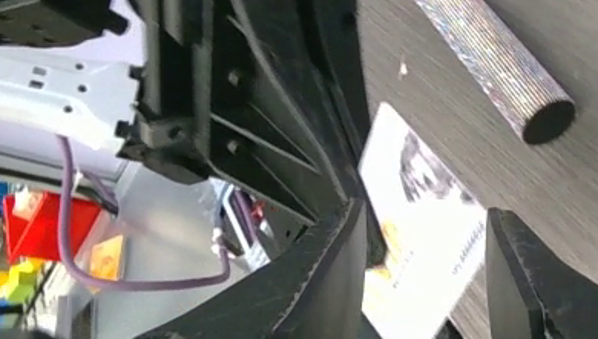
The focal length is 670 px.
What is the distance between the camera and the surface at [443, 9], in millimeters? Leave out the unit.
446
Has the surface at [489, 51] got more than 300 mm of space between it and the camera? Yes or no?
Yes
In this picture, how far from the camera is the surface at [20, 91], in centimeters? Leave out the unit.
51.7
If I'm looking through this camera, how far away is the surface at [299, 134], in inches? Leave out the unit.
9.2
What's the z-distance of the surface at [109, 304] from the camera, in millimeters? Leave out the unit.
871
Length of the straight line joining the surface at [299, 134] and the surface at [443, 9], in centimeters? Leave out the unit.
25.4
